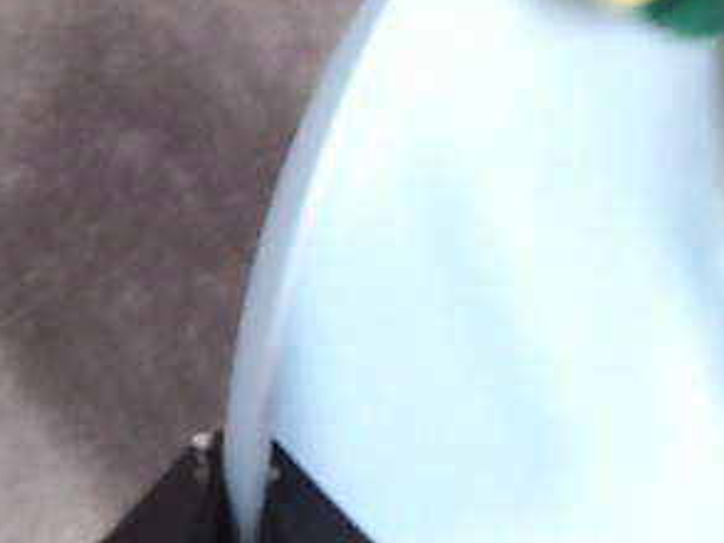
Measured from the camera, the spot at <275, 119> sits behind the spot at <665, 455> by 9.3 cm.
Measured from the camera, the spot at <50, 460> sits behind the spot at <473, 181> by 7.9 cm.
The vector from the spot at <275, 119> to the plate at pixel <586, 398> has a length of 13.0 cm.
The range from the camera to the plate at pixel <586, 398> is 17.5 cm.
